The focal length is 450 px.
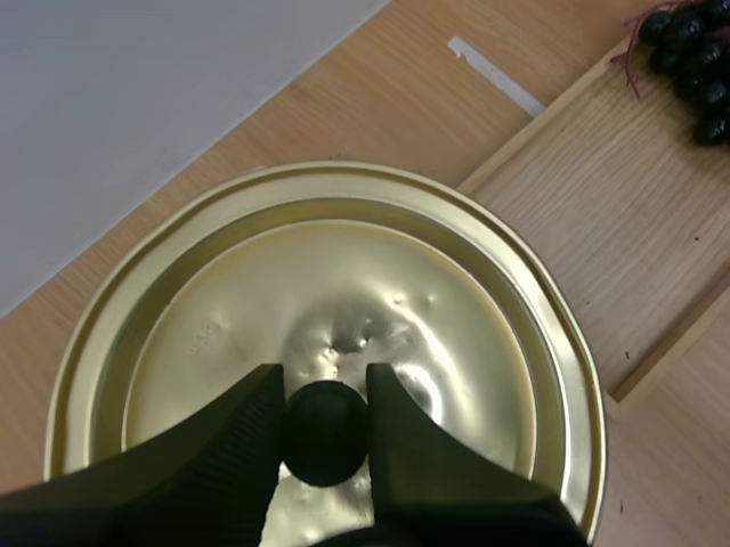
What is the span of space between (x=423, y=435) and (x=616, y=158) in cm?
28.5

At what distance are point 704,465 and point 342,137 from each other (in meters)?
0.305

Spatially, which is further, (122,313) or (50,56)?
(50,56)

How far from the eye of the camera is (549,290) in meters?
0.140

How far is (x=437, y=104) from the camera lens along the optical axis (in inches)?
12.59

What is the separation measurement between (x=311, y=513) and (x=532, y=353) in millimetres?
85

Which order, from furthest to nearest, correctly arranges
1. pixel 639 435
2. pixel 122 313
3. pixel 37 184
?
1. pixel 37 184
2. pixel 639 435
3. pixel 122 313

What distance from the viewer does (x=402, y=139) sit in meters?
0.314

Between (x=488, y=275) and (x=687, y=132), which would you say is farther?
(x=687, y=132)

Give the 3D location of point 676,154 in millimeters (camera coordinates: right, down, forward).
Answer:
(205, -76, 295)

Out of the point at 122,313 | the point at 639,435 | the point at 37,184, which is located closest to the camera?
the point at 122,313

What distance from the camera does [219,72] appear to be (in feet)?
1.083

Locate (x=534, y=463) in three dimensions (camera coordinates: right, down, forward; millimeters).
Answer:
(51, 61, 138)

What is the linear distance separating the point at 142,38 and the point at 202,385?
12.50 inches

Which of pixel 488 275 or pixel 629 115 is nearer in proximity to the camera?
pixel 488 275

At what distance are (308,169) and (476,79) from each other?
0.746 ft

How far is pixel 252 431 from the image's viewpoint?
0.319 ft

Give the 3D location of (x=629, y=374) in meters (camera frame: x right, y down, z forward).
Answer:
(0.153, 0.064, 0.263)

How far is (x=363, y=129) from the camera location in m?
0.317

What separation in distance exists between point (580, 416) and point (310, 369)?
0.277 ft

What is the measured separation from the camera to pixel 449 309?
148 mm

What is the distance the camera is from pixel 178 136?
0.319 metres

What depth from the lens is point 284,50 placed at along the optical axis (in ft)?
1.079
